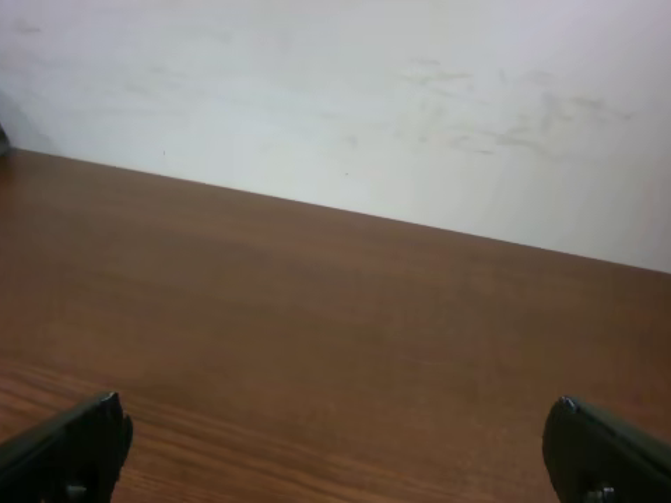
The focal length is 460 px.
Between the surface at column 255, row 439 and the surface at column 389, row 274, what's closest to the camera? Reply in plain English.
Pretty sure it's the surface at column 255, row 439.
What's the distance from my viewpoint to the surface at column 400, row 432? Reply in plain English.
Approximately 31.1 cm.
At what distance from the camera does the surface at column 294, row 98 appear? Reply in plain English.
57.9 cm, roughly.
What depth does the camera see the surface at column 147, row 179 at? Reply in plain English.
Approximately 64.3 cm.
